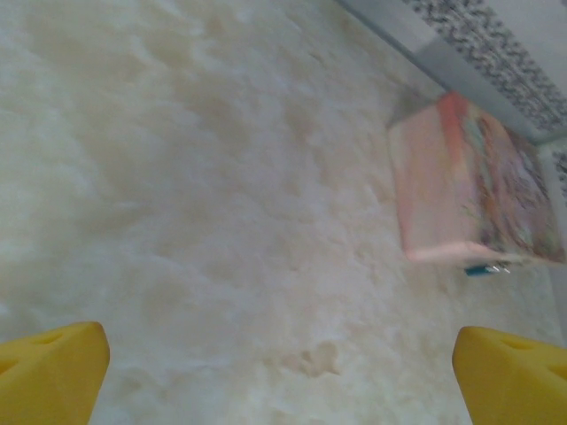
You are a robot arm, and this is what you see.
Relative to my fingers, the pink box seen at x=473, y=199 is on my right.
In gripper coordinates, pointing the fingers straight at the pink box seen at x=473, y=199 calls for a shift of 18.6 cm to the right and 6.1 cm down.
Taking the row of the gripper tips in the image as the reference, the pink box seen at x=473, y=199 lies above it.
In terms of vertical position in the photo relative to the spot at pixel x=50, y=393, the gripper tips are further up.
